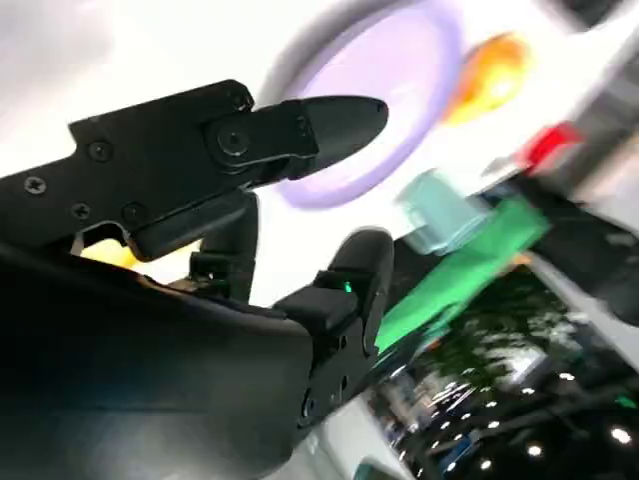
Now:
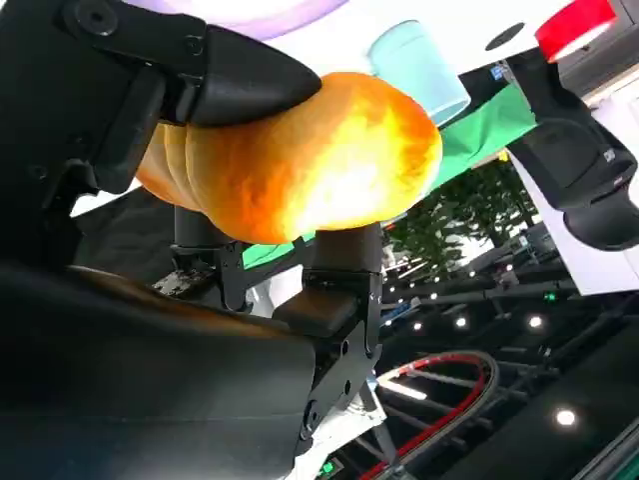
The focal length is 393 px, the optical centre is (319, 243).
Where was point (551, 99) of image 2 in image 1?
[546, 204]
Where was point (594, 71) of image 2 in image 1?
[574, 176]
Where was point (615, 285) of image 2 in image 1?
out of view
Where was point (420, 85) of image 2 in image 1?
[448, 208]
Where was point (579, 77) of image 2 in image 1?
[563, 183]
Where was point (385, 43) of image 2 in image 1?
[415, 186]
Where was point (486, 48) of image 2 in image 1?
[481, 175]
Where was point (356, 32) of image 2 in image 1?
[394, 182]
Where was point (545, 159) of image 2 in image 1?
[561, 254]
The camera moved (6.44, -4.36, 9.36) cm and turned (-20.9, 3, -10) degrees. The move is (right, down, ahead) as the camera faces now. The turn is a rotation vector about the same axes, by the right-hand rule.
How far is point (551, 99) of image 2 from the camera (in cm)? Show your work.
In image 1: (546, 204)
Lens distortion: small
Without the rotation = (546, 204) rotated by (20.9, -3, 10) degrees = (554, 94)
Shift in y = 94 − 99 = -5 px, too small to triangulate
Depth ≈ 120.2 cm
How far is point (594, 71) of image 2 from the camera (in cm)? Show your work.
In image 1: (574, 176)
Lens distortion: small
Without the rotation = (574, 176) rotated by (20.9, -3, 10) degrees = (594, 68)
Shift in y = 68 − 71 = -3 px, too small to triangulate
Depth ≈ 161.0 cm
